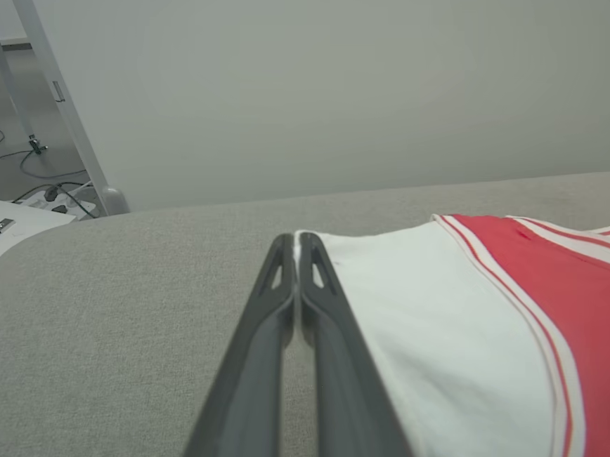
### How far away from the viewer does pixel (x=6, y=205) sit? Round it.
About 27 inches

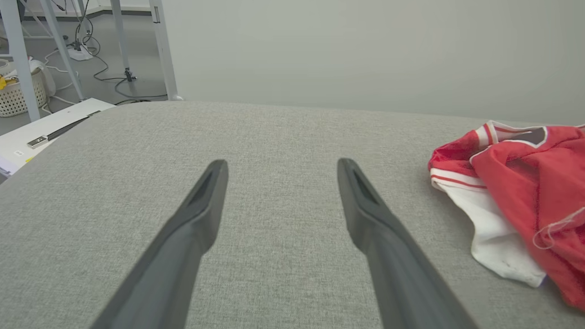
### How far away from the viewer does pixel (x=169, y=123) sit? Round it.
About 14 inches

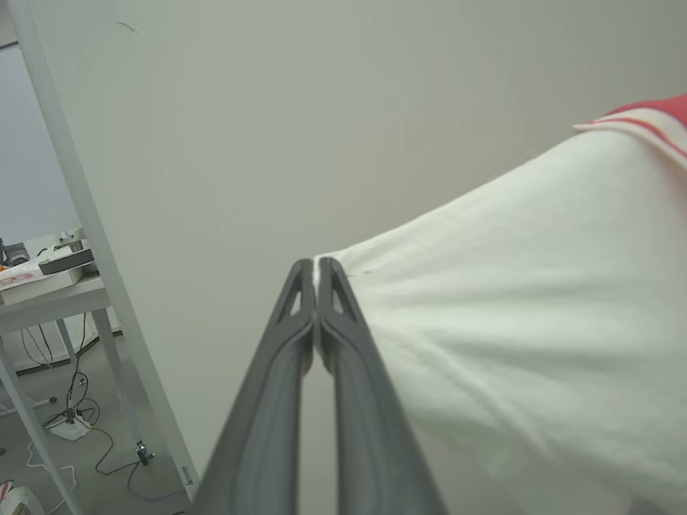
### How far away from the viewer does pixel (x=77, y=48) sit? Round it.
About 13 inches

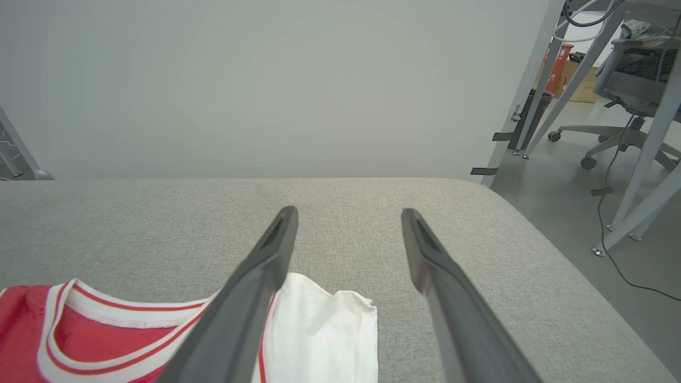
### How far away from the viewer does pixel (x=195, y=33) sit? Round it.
About 18 inches

